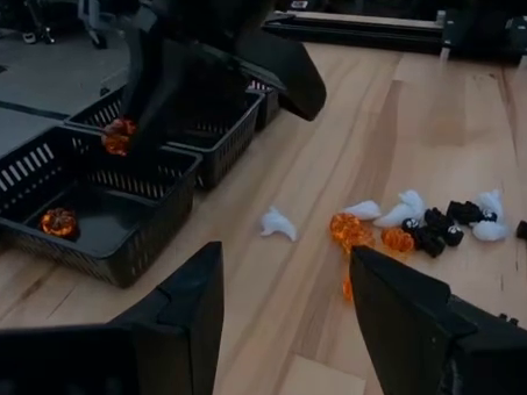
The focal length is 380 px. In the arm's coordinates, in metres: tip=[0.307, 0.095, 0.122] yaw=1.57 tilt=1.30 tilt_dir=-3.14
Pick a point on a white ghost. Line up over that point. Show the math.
White ghost: at (275, 223)
Going straight down, the gripper lands: below the image
Error right in the image ≈ -0.010 m
Error up in the image ≈ 0.148 m
Image right, in the arm's axes = (cos(yaw), sin(yaw)) = (cos(1.57), sin(1.57)) = (0.001, 1.000)
Image up, in the arm's axes = (-sin(yaw), cos(yaw)) = (-1.000, 0.001)
Move = error right × image right + error up × image up = -0.010 × (0.001, 1.000) + 0.148 × (-1.000, 0.001) = (-0.148, -0.010) m
Goal = tip + move = (0.307, 0.095) + (-0.148, -0.010) = (0.159, 0.085) m
Distance to move = √((-0.148)² + (-0.010)²) = 0.148 m
Lined up before moving (within 0.02 m)? 0.148 ≥ 0.02, so no
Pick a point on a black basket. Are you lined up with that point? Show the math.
Black basket: at (127, 195)
Going straight down, the gripper lands: below the image
Error right in the image ≈ -0.140 m
Error up in the image ≈ 0.195 m
Image right, in the arm's axes = (cos(yaw), sin(yaw)) = (cos(1.57), sin(1.57)) = (0.001, 1.000)
Image up, in the arm's axes = (-sin(yaw), cos(yaw)) = (-1.000, 0.001)
Move = error right × image right + error up × image up = -0.140 × (0.001, 1.000) + 0.195 × (-1.000, 0.001) = (-0.195, -0.140) m
Goal = tip + move = (0.307, 0.095) + (-0.195, -0.140) = (0.112, -0.045) m
Distance to move = √((-0.195)² + (-0.140)²) = 0.240 m
Lined up (within 0.02 m)? 0.240 ≥ 0.02, so no
